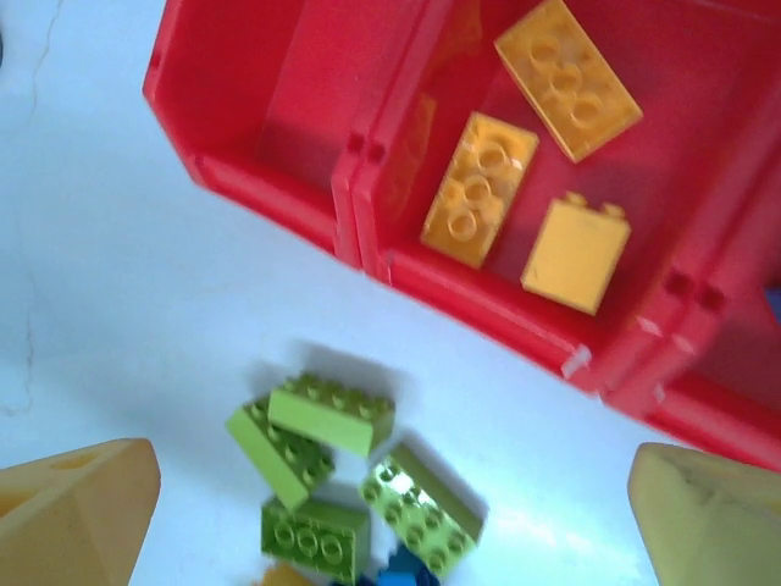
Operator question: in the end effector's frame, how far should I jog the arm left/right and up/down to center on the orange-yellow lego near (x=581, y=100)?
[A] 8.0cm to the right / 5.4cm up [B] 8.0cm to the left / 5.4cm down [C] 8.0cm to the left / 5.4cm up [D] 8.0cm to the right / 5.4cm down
A
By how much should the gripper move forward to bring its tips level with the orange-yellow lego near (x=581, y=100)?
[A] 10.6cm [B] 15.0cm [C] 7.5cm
B
